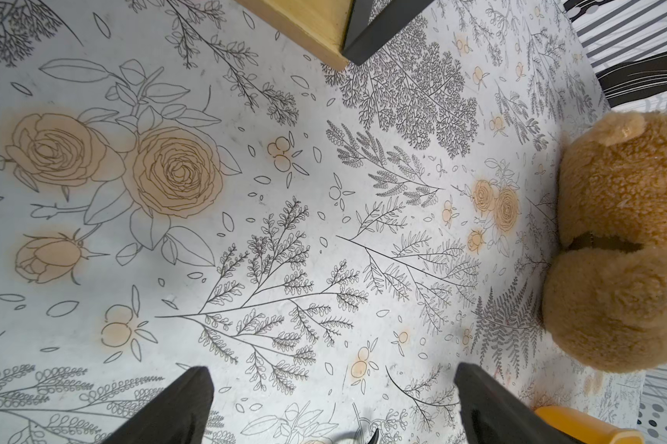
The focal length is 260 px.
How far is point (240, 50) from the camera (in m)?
0.133
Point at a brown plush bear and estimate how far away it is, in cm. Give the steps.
Location: (618, 309)
Edges: (618, 113), (618, 371)
Span in the image = 371 - 113 = 258 px
Physical span ≈ 22.2 cm
Distance from the camera = focal length × physical span / span in the image = 260 × 22.2 / 258 = 22.4 cm
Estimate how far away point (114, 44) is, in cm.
10.9
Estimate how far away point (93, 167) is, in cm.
10.8
